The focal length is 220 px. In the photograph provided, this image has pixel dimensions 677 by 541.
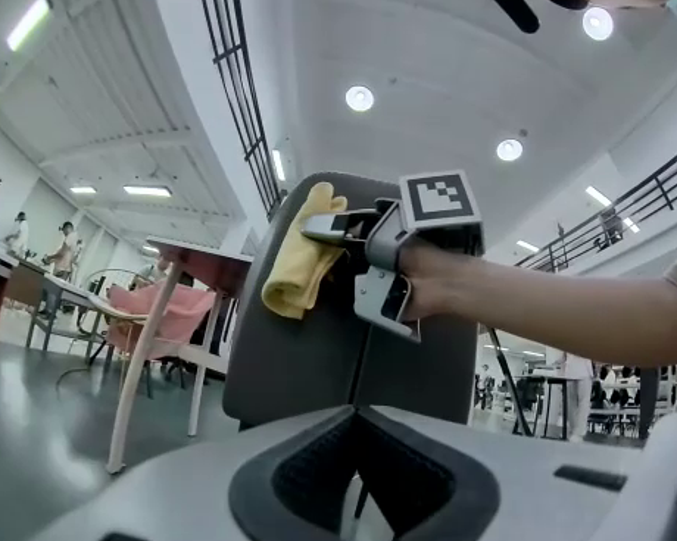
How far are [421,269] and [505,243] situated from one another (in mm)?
8568

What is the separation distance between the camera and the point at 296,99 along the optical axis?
3.948 meters

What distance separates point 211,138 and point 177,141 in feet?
1.857

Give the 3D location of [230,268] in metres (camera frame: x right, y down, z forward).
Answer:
(-0.325, -0.012, 0.643)

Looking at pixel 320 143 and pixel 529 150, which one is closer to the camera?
pixel 529 150

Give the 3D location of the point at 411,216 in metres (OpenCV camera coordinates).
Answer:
(0.058, -0.045, 0.174)

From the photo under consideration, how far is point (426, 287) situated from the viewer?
17.9 cm

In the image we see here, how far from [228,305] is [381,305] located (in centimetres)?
271.6

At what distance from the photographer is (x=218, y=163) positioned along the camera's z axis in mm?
2469

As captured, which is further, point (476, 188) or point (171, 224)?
point (476, 188)

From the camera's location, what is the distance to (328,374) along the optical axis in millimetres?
278

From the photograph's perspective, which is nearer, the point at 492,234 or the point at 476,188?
the point at 476,188

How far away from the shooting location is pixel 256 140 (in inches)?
132.55

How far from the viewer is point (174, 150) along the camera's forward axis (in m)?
2.619

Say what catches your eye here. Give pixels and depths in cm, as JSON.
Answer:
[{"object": "grey slab", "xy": [308, 362], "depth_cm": 28.2}, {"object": "cloth", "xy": [302, 269], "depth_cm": 23.5}]

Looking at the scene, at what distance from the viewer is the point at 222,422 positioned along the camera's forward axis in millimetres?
1047

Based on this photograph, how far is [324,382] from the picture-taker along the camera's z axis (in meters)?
0.275

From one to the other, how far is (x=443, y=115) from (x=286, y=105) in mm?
3354
